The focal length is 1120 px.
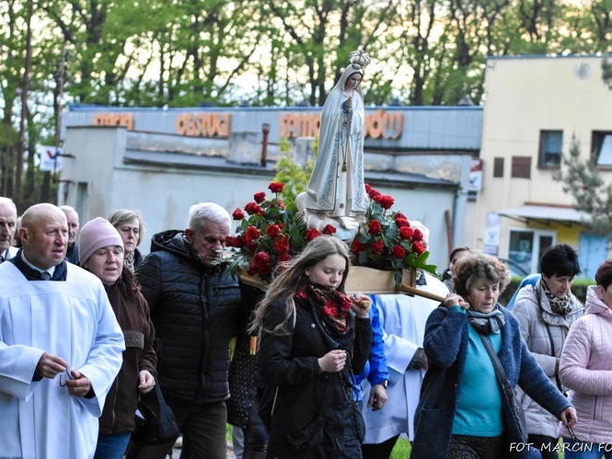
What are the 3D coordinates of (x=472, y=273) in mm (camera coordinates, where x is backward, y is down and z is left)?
(-6014, 239, -900)

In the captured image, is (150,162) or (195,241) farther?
(150,162)

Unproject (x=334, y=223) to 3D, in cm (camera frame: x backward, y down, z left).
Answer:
(-681, -3, -17)

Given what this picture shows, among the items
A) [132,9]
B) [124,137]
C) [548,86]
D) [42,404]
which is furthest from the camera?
[132,9]

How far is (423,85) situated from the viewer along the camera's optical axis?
48918mm

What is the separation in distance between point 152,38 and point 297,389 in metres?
43.8

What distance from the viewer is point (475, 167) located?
3797 cm

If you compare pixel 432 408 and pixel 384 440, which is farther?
pixel 384 440

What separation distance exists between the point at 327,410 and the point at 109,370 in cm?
112

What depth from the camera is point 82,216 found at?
32318 millimetres

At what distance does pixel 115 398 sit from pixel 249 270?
1077 mm

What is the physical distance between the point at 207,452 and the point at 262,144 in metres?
25.2

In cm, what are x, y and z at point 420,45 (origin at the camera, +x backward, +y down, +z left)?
(-4811, -795, -493)

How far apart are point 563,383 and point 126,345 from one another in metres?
2.70

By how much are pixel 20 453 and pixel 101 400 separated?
47 centimetres

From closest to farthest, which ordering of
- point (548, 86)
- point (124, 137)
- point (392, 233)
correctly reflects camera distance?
point (392, 233)
point (124, 137)
point (548, 86)

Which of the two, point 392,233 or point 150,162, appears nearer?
point 392,233

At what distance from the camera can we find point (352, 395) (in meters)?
5.76

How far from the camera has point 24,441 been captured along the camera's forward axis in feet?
17.7

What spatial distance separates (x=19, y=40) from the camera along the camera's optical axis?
44.9 meters

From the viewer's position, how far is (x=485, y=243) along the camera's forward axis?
3710cm

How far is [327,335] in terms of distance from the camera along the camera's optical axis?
5.62m

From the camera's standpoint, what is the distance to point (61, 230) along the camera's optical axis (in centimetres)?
553
